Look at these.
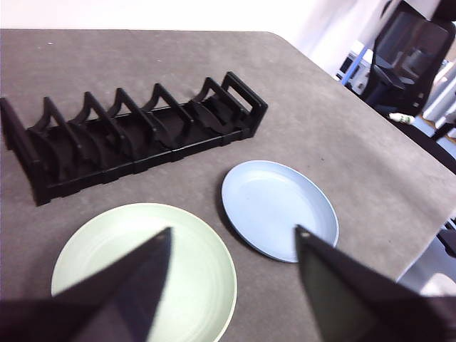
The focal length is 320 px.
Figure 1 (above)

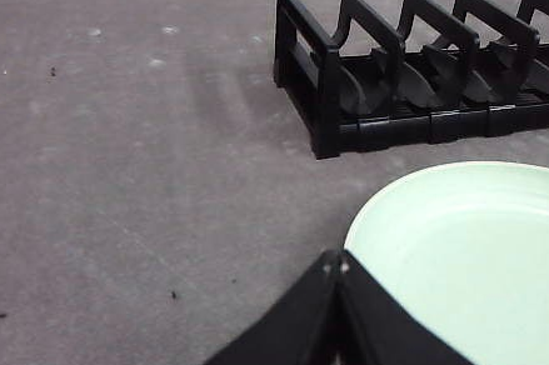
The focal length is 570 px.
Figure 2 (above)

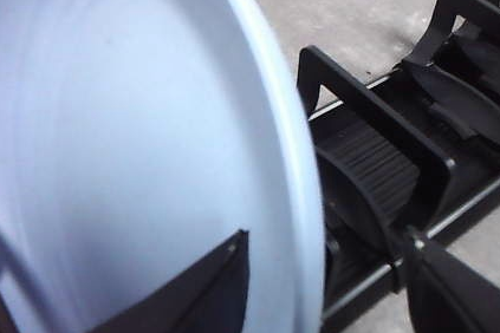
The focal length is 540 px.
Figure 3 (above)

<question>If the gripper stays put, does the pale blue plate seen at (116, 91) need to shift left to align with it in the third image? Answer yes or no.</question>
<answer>no</answer>
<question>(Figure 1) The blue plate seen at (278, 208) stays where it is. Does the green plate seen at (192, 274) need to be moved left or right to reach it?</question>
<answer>right</answer>
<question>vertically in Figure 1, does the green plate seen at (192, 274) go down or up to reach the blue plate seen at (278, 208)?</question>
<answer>up</answer>
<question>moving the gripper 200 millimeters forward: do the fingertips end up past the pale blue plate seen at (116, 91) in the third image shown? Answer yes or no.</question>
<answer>yes</answer>
